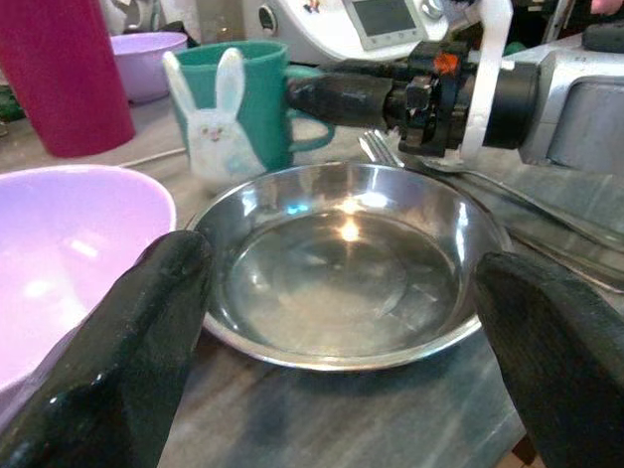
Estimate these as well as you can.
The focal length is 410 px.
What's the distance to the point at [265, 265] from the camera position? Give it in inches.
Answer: 8.4 inches
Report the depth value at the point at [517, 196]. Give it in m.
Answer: 0.263 metres
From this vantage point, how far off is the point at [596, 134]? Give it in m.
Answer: 0.176 metres
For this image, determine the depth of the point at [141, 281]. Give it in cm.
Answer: 7.1 centimetres
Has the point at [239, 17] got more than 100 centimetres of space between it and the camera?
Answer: no
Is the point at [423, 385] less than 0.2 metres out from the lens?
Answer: yes
